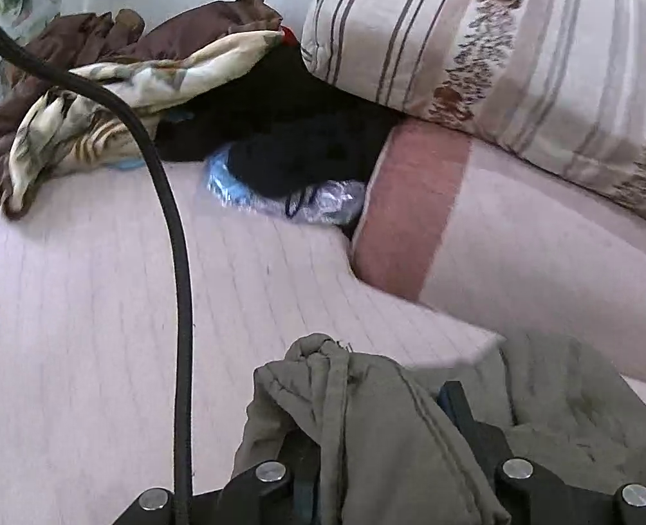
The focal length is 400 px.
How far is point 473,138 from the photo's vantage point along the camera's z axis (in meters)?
0.491

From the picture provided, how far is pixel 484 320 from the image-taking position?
50.5cm

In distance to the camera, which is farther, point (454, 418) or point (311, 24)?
point (311, 24)

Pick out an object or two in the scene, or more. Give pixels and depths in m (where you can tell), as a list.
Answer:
- olive-grey garment (397, 441): 0.081 m
- pink quilted sofa seat (43, 344)

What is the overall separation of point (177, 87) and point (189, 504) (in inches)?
20.81

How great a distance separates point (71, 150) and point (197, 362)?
1.241 ft

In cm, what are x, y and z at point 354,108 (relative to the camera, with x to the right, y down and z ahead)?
(3.9, -22.8, 55.4)

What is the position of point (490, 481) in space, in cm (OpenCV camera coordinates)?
(3.3, 4.6, 6.8)

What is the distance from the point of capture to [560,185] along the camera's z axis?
0.465 metres

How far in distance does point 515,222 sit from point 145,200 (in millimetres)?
493

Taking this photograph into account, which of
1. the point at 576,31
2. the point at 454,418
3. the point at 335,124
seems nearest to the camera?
the point at 454,418

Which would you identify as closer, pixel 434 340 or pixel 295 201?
pixel 434 340

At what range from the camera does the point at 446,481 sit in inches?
2.66

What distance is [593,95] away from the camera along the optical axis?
37.5 cm

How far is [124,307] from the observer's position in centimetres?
39.6

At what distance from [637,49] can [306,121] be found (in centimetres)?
50.0

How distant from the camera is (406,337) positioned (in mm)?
466

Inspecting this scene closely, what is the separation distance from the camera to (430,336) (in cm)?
47.4
